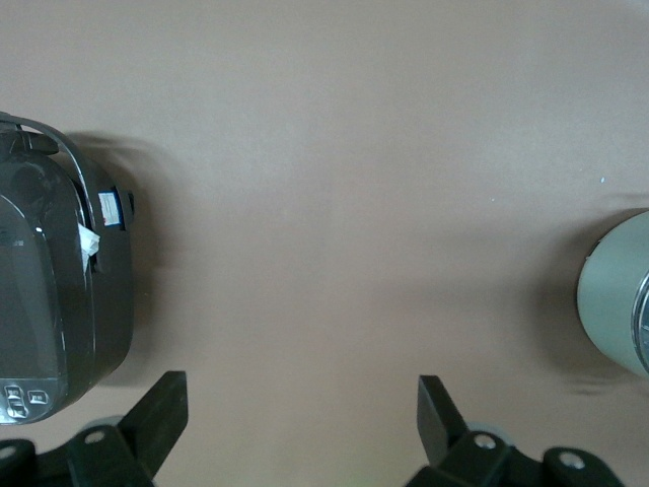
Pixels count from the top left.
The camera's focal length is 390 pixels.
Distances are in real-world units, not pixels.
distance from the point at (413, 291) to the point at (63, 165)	0.518 m
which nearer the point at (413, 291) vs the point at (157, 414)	the point at (157, 414)
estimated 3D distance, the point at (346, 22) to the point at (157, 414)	0.585 m
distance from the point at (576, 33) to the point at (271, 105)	0.446 m
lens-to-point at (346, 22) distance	0.564 m
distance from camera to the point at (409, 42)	0.563 m
